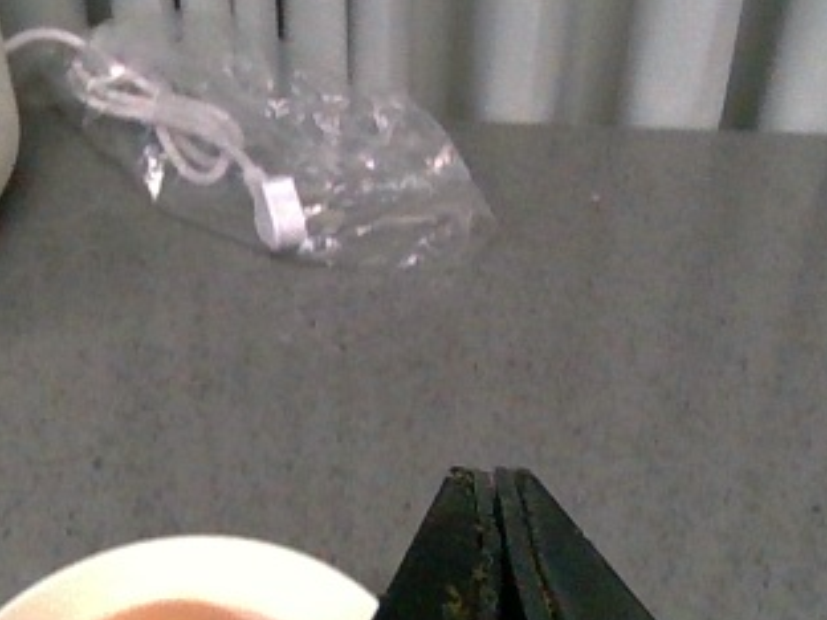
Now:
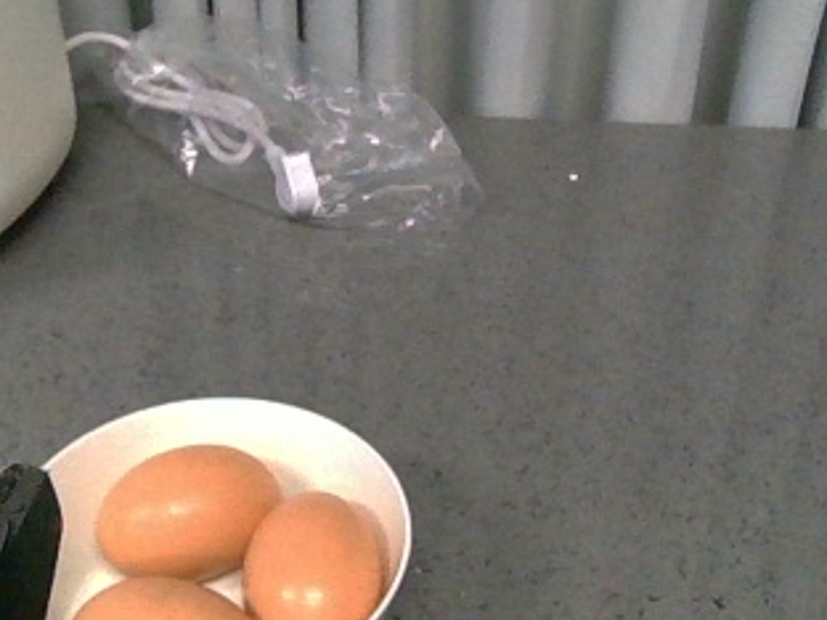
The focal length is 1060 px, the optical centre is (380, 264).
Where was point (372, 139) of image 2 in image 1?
[366, 161]
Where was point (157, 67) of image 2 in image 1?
[116, 69]
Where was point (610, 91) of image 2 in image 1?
[631, 92]
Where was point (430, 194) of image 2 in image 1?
[435, 226]
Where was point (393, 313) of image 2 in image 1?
[397, 379]
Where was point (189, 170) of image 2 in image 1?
[154, 194]
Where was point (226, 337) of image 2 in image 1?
[198, 414]
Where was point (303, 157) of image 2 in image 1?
[287, 183]
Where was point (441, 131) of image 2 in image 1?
[446, 149]
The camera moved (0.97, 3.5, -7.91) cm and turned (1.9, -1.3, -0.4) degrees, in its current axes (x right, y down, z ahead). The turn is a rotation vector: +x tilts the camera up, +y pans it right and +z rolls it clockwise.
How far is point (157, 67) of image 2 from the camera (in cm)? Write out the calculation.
In image 1: (116, 69)
Lens distortion: small
Corrected for the turn = (116, 69) rotated by (-1.9, 1.3, 0.4) degrees = (144, 104)
Shift in y = 104 - 67 = 37 px
Pixels from centre = 104 - 264 = -160 px
Depth = (focal length * move down - pixels from centre * move ahead) / shift = (1060 * 3.5 - (-160) * (-7.91)) / 37 = (3710 - 1265.6) / 37 = 2444.4 / 37 = 66.1 cm
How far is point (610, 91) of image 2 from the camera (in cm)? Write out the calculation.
In image 1: (631, 92)
Lens distortion: small
Corrected for the turn = (631, 92) rotated by (-1.9, 1.3, 0.4) degrees = (656, 129)
Shift in x = 656 - 610 = 46 px
Pixels from centre = 656 - 380 = 276 px
Depth = (focal length * move right - pixels from centre * move ahead) / shift = (1060 * 0.97 - 276 * (-7.91)) / 46 = (1028.2 - (-2183.16)) / 46 = 3211.36 / 46 = 69.8 cm
